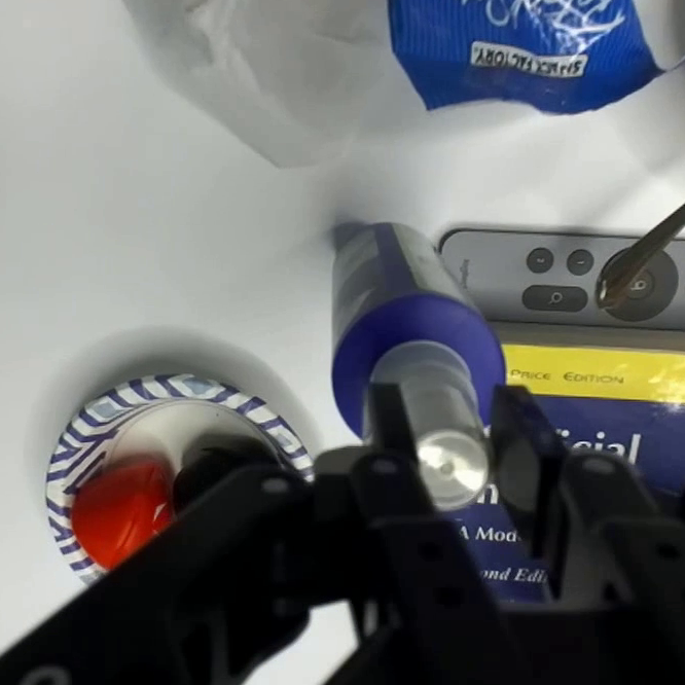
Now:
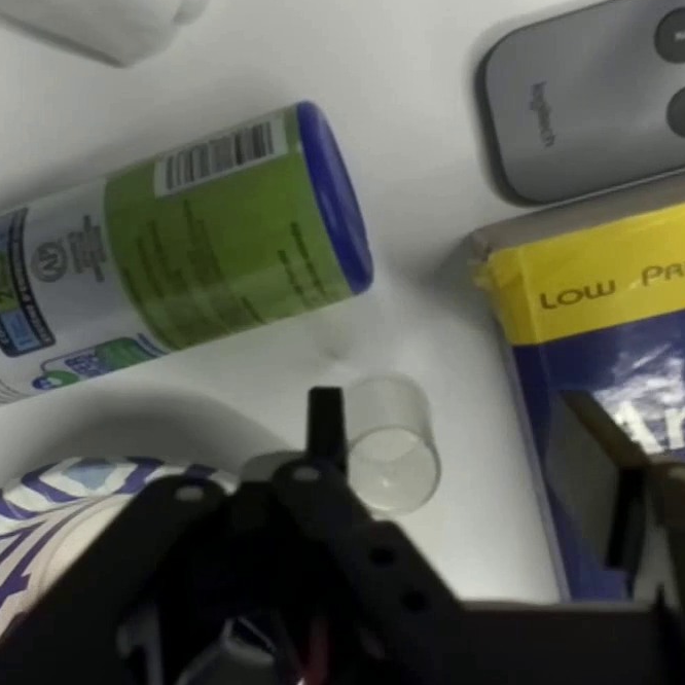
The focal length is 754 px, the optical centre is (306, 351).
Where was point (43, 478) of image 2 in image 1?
[169, 381]
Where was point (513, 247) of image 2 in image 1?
hidden
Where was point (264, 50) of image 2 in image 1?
[360, 188]
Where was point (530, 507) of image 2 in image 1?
hidden
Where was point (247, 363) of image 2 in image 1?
[290, 347]
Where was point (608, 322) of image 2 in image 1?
hidden
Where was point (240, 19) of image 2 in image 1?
[353, 167]
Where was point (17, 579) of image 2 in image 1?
[114, 431]
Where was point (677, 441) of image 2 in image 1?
hidden
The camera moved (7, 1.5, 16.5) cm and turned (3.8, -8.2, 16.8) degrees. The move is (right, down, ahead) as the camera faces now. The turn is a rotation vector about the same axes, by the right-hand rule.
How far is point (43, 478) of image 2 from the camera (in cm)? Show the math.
Same point in image 1: (169, 381)
Lens distortion: small
With the camera's turn undone = (169, 381) rotated by (-3.8, 8.2, -16.8) degrees = (298, 452)
Disparity in x = 298 - 43 = 255 px
Pixels from centre = 298 - 306 = -8 px
Depth = (focal length · move right - pixels from centre · move ahead) / disparity = (754 · 7 - (-8) · 16.5) / 255 = (5278 - (-132)) / 255 = 5410 / 255 = 21.2 cm
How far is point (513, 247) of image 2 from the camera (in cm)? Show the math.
Same point in image 1: hidden, so can't triangulate
Depth by eye ≈ 17.4 cm
